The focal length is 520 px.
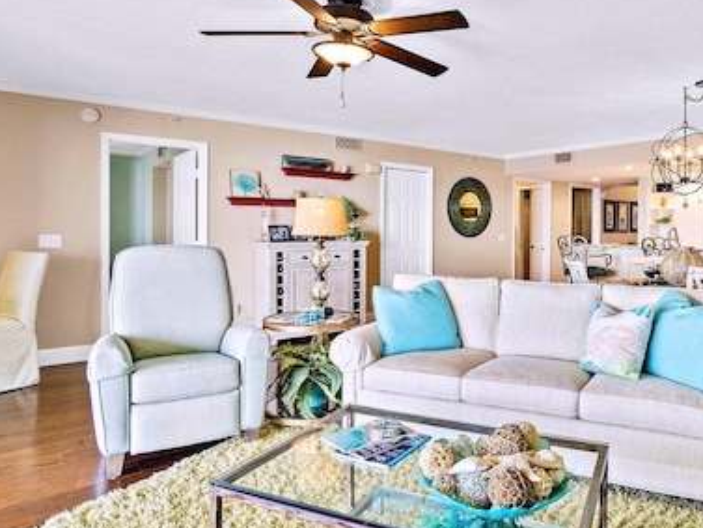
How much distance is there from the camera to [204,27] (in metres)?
3.26

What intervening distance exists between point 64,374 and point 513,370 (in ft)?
12.5

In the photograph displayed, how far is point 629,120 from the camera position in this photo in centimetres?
498

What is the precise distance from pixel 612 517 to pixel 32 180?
5.03 m

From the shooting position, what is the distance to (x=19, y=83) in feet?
15.6

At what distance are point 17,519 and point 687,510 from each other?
2687 millimetres

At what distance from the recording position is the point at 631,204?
35.2 feet

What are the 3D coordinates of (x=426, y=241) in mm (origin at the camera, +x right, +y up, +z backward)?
(1076, 310, -7115)

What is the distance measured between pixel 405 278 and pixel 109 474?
6.15ft

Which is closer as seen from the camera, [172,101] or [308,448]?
[308,448]

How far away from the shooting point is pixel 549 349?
2.79m

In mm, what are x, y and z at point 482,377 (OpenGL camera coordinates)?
(659, -562, -2516)

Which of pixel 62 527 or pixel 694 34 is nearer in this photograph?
pixel 62 527

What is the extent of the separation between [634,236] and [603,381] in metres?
9.96

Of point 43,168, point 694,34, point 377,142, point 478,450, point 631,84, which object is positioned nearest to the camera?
point 478,450

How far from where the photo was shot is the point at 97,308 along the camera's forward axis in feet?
17.2

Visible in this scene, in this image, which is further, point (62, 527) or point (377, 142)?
point (377, 142)

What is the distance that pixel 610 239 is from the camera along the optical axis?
1043 centimetres

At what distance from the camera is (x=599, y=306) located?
2.60m

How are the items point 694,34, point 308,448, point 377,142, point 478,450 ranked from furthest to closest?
point 377,142, point 694,34, point 308,448, point 478,450

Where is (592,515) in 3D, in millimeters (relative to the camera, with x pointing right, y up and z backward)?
(648, -674, -1321)

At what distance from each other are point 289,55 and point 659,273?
3.38 metres

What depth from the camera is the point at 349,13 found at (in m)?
2.38
